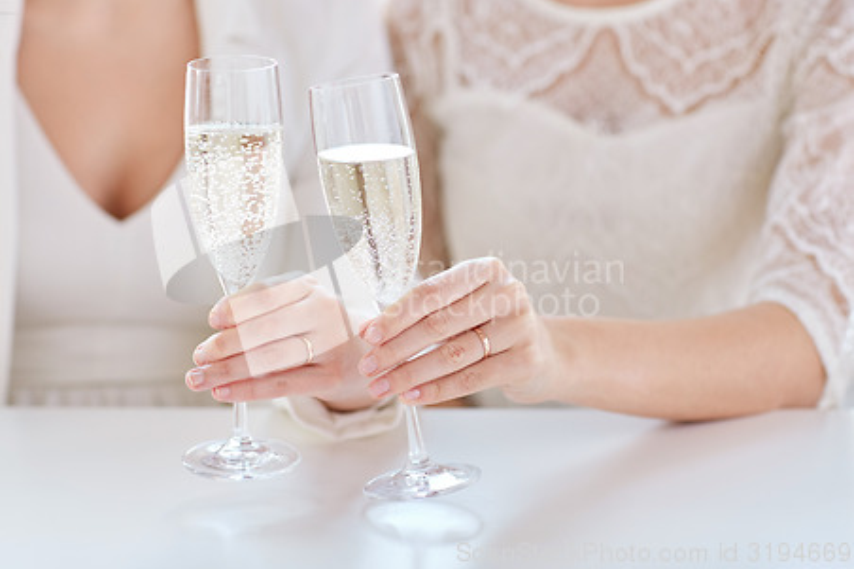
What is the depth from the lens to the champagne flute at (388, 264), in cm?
99.7
